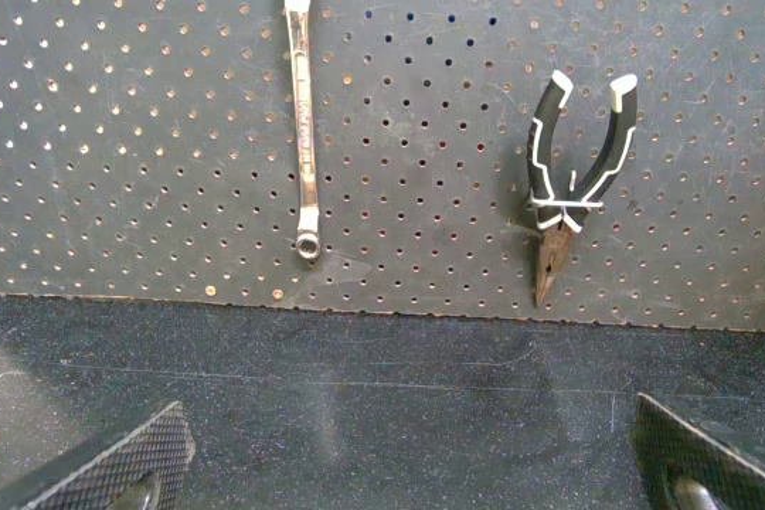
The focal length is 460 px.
Query: is the gripper right of the pegboard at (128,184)
Result: yep
Query: From the tips of the fingers, how far forward along the approach axis is the pegboard, in cm? Round it. Number only.
Result: 23
Query: Estimate how far the chrome wrench sits to the left or right of the gripper tips. I need it in cm. Round it. Number only. Count right as positive.
Result: -8
Query: How far away along the pointing direction is the chrome wrench from the gripper fingertips, in cm? Round it. Number only.
Result: 23
